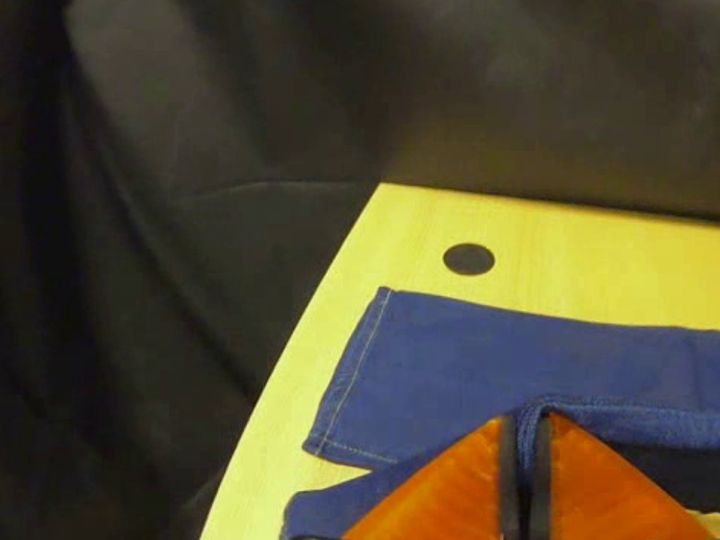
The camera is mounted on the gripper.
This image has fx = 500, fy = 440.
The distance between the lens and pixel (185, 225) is seven hundred thirty millimetres.
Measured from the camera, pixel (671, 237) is four hundred seventy-nine millimetres away.
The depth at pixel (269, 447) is three hundred thirty-three millimetres.
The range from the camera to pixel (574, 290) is four hundred thirty-two millimetres.
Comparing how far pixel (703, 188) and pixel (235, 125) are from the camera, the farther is pixel (235, 125).
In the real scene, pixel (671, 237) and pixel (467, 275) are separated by two hundred fifty-six millimetres, point to point.
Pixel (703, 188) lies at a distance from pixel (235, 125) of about six hundred thirty-five millimetres.
